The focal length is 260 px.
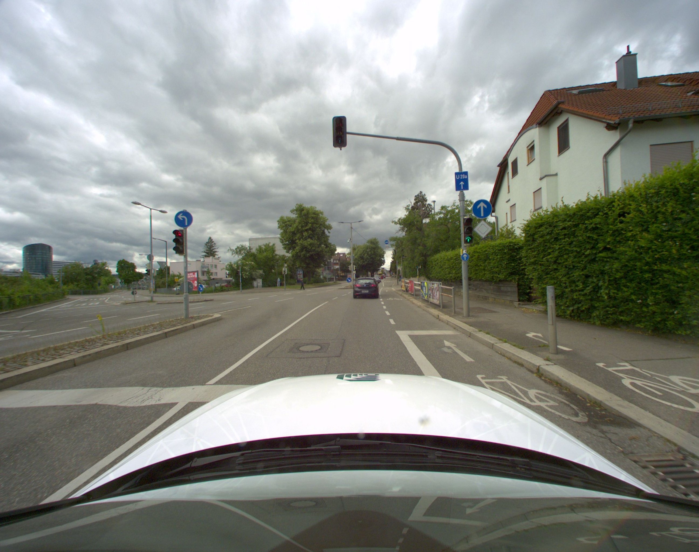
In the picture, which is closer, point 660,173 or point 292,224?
point 660,173

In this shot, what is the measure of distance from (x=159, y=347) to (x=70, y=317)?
12.4m

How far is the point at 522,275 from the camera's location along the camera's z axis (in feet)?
32.7

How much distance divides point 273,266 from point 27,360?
1809 inches

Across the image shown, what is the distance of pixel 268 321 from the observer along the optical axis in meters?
9.06

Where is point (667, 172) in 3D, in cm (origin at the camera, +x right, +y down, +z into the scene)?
(569, -184, 475)

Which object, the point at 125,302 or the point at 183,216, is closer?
the point at 183,216

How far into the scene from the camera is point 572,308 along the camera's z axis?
271 inches

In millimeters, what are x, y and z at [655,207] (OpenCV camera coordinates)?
(5406, -1197, 4702)

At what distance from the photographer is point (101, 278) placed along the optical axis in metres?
77.9

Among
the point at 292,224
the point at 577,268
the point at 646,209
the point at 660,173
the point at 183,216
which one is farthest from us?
the point at 292,224

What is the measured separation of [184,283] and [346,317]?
144 ft

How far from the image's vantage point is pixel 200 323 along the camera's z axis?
853cm

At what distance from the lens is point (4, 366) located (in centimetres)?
424

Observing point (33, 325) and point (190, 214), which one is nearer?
point (190, 214)

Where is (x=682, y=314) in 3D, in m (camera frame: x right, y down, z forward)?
(5.67, 0.69, 4.52)

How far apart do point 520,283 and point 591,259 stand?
13.3 feet

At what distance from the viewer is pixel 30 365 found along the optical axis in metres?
4.30

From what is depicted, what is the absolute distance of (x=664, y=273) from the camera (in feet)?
15.3

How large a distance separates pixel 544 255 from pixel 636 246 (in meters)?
2.36

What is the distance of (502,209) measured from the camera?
767 inches

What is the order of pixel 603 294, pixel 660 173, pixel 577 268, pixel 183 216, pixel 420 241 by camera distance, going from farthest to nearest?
1. pixel 420 241
2. pixel 183 216
3. pixel 577 268
4. pixel 603 294
5. pixel 660 173

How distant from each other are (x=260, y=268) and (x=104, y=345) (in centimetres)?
3957
